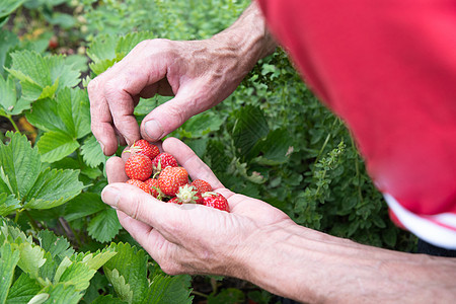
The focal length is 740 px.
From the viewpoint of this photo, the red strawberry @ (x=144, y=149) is 70.7 cm away.
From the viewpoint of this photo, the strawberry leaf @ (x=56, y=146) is 73.6 cm away.
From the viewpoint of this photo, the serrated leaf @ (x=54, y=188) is 66.8 cm away.
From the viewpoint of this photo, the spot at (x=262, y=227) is 61.0 cm away.
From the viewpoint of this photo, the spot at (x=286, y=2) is 46.9 cm away.
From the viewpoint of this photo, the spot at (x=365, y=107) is 47.6 cm away.
